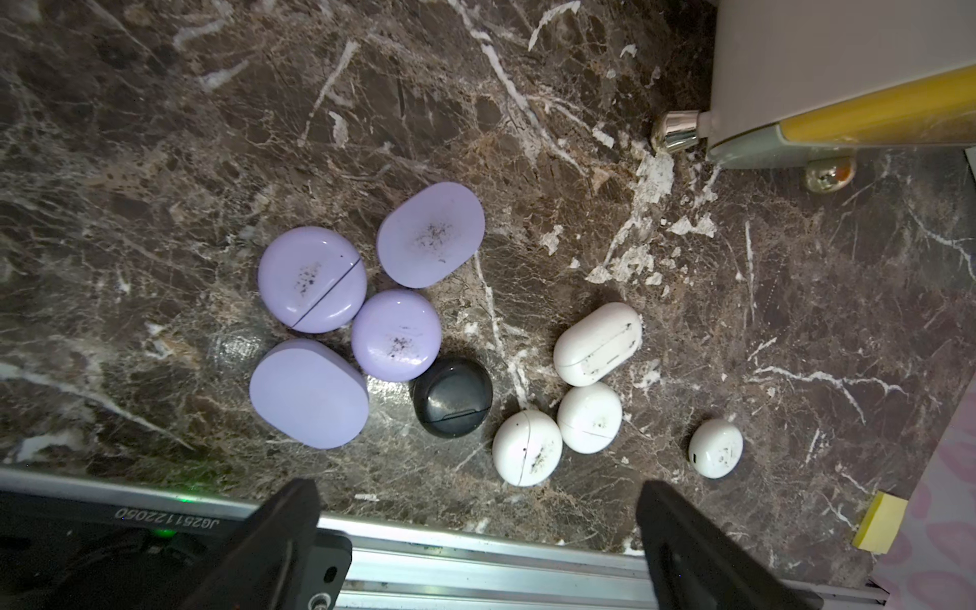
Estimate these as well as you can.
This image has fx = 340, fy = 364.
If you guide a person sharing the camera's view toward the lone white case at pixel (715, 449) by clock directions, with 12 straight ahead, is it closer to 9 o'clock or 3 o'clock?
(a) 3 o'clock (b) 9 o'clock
a

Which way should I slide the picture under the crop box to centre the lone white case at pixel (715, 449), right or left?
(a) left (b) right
a

